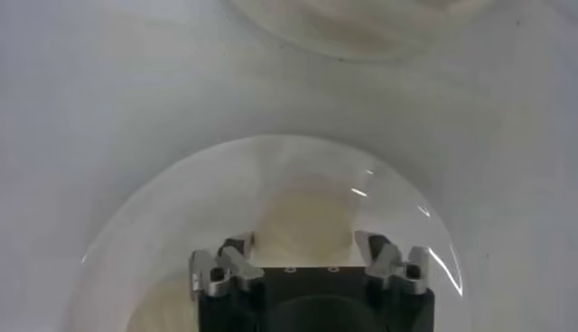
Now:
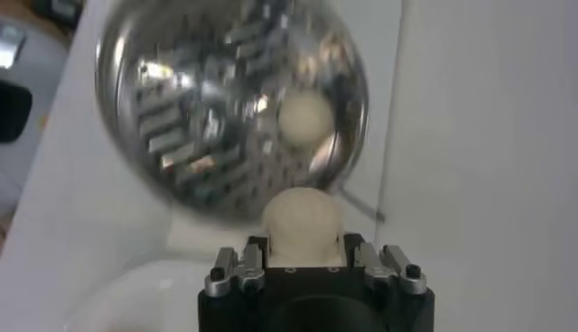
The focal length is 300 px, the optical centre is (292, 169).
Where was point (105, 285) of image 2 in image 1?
[154, 193]
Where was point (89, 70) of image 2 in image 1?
out of view
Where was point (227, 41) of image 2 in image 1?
out of view
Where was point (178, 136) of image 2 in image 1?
out of view
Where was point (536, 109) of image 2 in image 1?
out of view
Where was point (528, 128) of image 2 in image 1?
out of view
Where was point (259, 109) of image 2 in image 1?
out of view
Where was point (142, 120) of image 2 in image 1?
out of view
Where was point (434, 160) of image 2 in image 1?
out of view
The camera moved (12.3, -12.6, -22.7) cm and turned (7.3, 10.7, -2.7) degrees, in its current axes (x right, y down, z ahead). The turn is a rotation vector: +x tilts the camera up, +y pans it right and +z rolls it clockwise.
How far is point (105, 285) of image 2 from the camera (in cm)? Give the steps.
In image 1: (154, 193)
Lens distortion: small
Corrected for the turn = (154, 193) rotated by (-7.3, -10.7, 2.7) degrees = (73, 228)
Parallax in y = 228 - 285 = -57 px
Pixels from centre = 228 - 169 = 59 px
Depth = (focal length * move down - pixels from centre * move ahead) / parallax = (300 * (-12.6) - 59 * (-22.7)) / (-57) = (-3780 - (-1339.3)) / (-57) = -2440.7 / (-57) = 42.8 cm
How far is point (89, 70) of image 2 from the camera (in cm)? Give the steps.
In image 1: out of view, so can't triangulate
Depth by eye ~ 46.0 cm
